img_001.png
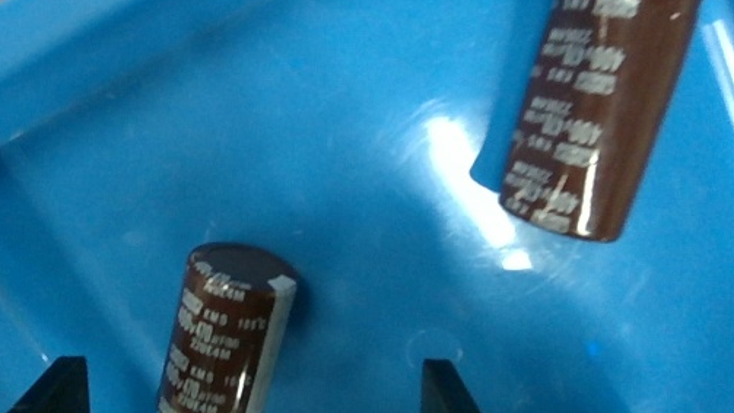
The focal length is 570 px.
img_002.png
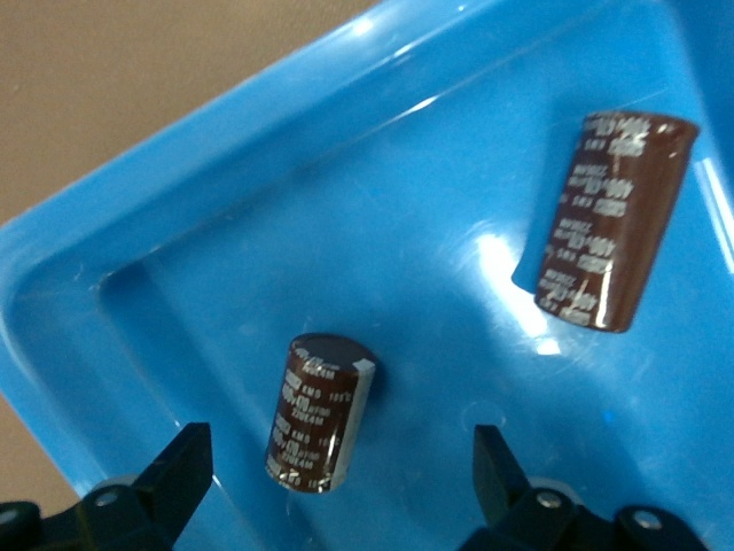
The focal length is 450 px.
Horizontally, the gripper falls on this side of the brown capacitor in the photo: left
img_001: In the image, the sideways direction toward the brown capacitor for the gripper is right.
